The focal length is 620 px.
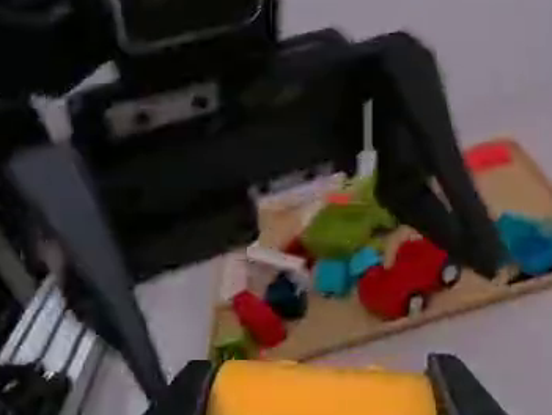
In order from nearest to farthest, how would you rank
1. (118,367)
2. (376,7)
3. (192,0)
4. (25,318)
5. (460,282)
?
1. (192,0)
2. (460,282)
3. (118,367)
4. (25,318)
5. (376,7)

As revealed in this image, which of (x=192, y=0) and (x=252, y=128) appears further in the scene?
(x=252, y=128)

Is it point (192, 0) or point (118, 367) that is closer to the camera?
point (192, 0)

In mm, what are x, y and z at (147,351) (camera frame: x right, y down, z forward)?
(-30, 33, 149)

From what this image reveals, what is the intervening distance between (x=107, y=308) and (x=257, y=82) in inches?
3.29

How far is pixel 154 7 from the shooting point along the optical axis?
15.9 cm

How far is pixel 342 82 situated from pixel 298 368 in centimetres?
13.6

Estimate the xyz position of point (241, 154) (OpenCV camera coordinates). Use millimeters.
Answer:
(-12, -18, 215)

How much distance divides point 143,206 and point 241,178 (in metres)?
0.034

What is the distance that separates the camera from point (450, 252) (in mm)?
195

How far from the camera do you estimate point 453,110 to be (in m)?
0.868

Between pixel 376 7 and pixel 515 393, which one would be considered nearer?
pixel 515 393

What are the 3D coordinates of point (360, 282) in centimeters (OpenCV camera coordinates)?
(8.1, 7.0, 58.5)

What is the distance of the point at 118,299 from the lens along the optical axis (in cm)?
15.4

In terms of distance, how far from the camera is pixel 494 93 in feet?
2.801

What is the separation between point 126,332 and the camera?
0.493 feet

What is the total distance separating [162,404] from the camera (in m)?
0.078

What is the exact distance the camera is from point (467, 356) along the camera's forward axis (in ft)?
1.646

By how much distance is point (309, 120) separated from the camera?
0.212 meters

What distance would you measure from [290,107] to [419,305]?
38.4cm

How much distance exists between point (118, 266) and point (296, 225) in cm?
60.5

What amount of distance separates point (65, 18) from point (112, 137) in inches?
3.10

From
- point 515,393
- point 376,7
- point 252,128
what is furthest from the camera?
point 376,7
